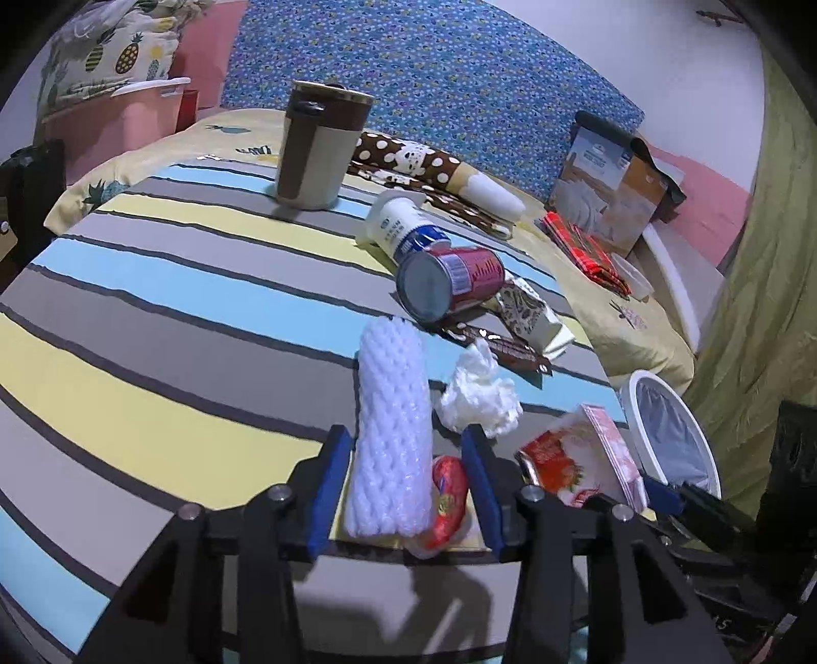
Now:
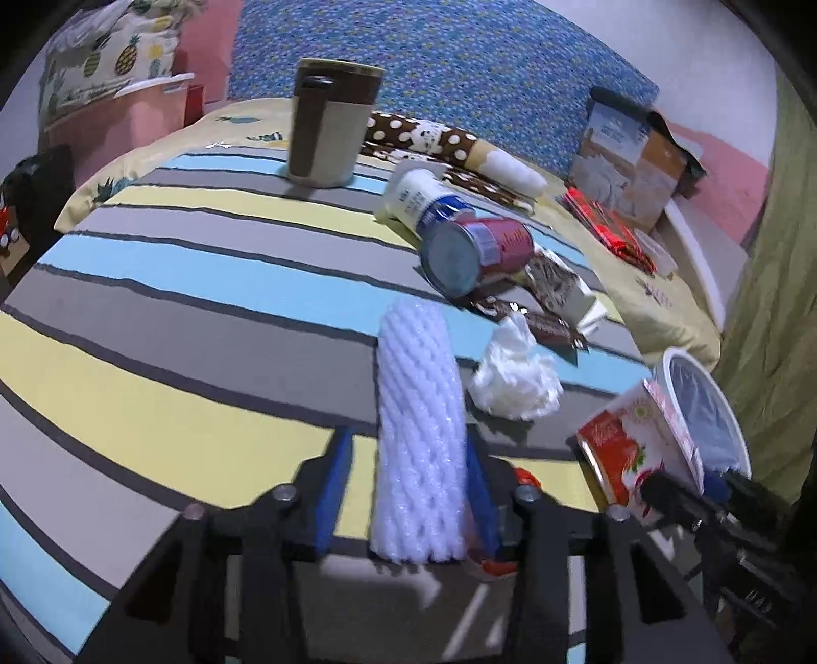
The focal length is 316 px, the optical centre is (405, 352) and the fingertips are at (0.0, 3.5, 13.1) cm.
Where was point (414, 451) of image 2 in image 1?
[387, 463]
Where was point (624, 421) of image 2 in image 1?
[564, 442]
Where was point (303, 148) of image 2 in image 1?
[291, 173]
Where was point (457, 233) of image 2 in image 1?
[431, 263]
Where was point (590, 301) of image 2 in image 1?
[556, 328]
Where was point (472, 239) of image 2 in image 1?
[444, 269]
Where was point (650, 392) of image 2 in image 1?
[589, 415]
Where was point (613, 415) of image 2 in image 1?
[555, 436]
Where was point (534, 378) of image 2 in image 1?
[494, 400]
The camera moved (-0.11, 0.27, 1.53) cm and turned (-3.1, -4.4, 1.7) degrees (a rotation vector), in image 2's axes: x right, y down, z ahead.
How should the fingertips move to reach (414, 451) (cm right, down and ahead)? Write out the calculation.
In image 1: (387, 463)
Lens distortion: small
With the camera's turn undone = (387, 463) rotated by (3.1, 4.4, -1.7) degrees = (414, 444)
Shift in y = 444 - 451 = -7 px, too small to triangulate
Estimated depth: about 9.9 cm
Right of the camera = (x - centre x) * depth / focal length = (414 - 405) * 9.9 / 316 = 0.3 cm
Down from the camera = (y - centre y) * depth / focal length = (451 - 352) * 9.9 / 316 = 3.1 cm
Offset = (right, down, depth) - fingertips = (0.3, 3.1, 9.9) - (0.0, 3.5, 13.1) = (0.3, -0.4, -3.2) cm
If I closed now, would that point be between the fingertips? maybe
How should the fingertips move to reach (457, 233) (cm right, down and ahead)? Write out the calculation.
In image 1: (431, 263)
Lens distortion: small
With the camera's turn undone = (431, 263) rotated by (3.1, 4.4, -1.7) degrees = (453, 242)
Shift in y = 242 - 233 = 9 px, too small to triangulate
Estimated depth: about 18.6 cm
Right of the camera: about 3.3 cm
Down from the camera: about -7.4 cm
Offset = (right, down, depth) - fingertips = (3.3, -7.4, 18.6) - (0.0, 3.5, 13.1) = (3.3, -10.9, 5.5) cm
If I closed now, would that point be between the fingertips? no
